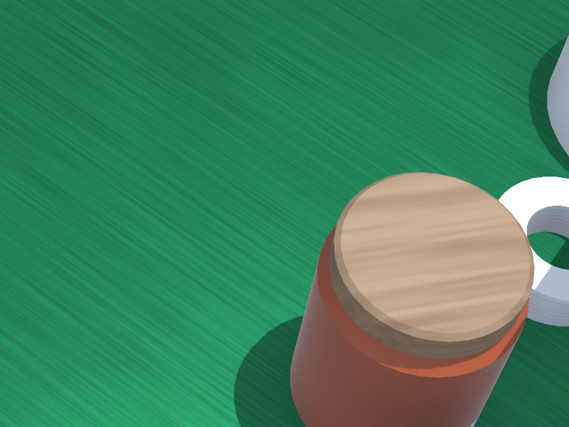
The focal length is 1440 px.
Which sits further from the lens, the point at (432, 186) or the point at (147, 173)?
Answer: point at (147, 173)
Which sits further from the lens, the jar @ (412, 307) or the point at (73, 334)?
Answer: point at (73, 334)
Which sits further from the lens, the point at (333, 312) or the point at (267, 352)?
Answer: point at (267, 352)
